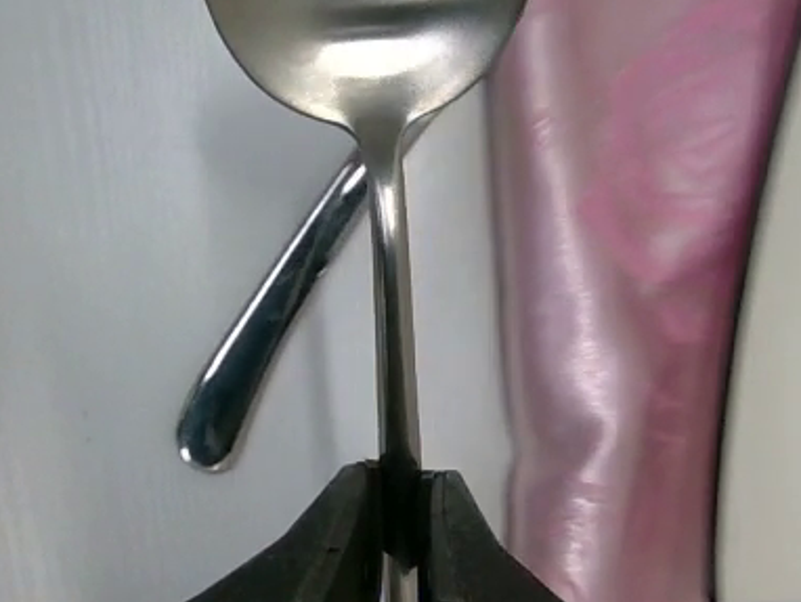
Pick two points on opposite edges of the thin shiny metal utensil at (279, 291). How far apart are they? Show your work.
True size ~ 9.5 cm
Edge pixels: (190, 464), (349, 158)
Size in pixels = sqrt((349 - 190)**2 + (464 - 158)**2) = 345 px
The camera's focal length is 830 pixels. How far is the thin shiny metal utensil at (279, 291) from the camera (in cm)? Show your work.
Depth = focal length * true size / size in pixels = 830 * 9.5 / 345 = 22.9 cm
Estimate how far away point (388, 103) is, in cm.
11.7
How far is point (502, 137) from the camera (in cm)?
22.3
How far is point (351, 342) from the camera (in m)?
0.23
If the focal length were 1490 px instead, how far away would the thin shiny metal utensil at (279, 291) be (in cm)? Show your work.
Depth = focal length * true size / size in pixels = 1490 * 9.5 / 345 = 41.0 cm
